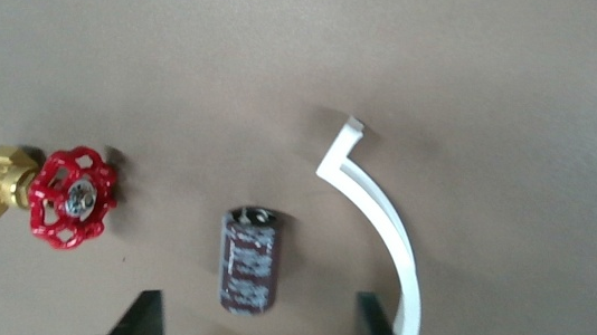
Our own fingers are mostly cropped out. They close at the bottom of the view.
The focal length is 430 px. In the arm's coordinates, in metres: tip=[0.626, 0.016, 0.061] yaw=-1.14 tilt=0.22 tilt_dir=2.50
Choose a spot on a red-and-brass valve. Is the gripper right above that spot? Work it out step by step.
Red-and-brass valve: pixel (64, 198)
Going straight down, the gripper lands at: (284, 265)
Gap right in the image ≈ -0.098 m
Gap up in the image ≈ 0.038 m
Image right, in the arm's axes = (cos(yaw), sin(yaw)) = (cos(-1.14), sin(-1.14)) = (0.418, -0.909)
Image up, in the arm's axes = (-sin(yaw), cos(yaw)) = (0.909, 0.418)
Move = gap right × image right + gap up × image up = -0.098 × (0.418, -0.909) + 0.038 × (0.909, 0.418) = (-0.006, 0.105) m
Target = tip + move = (0.626, 0.016) + (-0.006, 0.105) = (0.620, 0.121) m
Length of the move = √((-0.006)² + 0.105²) = 0.105 m
Lined up (within 0.02 m)? 0.105 ≥ 0.02, so no
